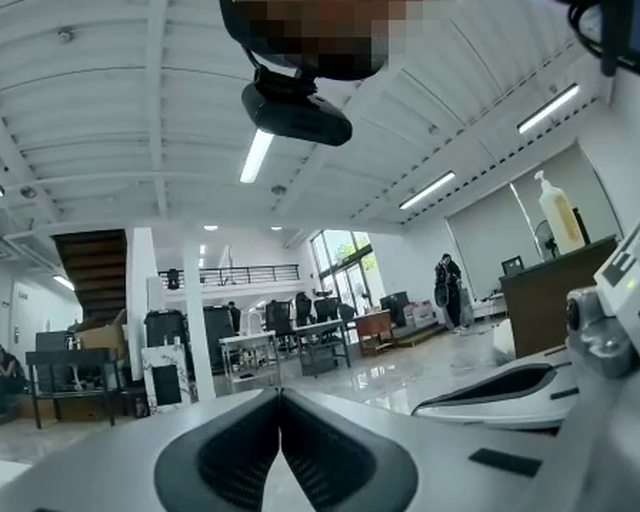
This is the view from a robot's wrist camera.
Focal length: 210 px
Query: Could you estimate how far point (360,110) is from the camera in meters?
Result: 2.13 metres
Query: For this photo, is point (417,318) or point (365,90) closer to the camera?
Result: Point (365,90)
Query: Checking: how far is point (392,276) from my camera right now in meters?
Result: 5.81 metres
